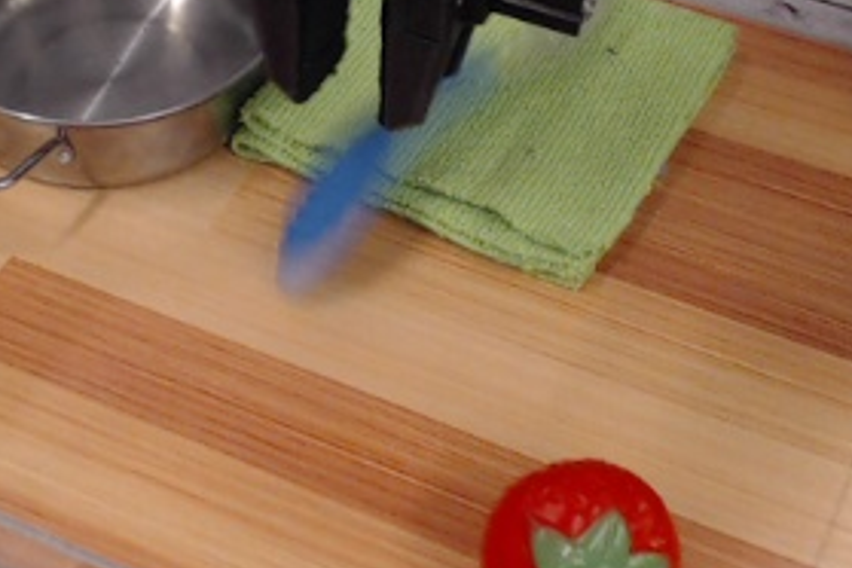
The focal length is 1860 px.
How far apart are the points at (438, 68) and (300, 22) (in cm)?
3.4
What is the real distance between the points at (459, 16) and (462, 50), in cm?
3.3
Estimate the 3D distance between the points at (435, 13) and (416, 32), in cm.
0.8
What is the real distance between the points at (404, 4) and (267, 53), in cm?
4.3
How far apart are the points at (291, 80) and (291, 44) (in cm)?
1.2
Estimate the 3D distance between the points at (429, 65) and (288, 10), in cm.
3.4
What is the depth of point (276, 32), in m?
0.423
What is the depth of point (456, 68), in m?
0.438
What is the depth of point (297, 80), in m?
0.432
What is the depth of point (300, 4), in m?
0.417
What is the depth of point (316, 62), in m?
0.440
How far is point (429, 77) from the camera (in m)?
0.411
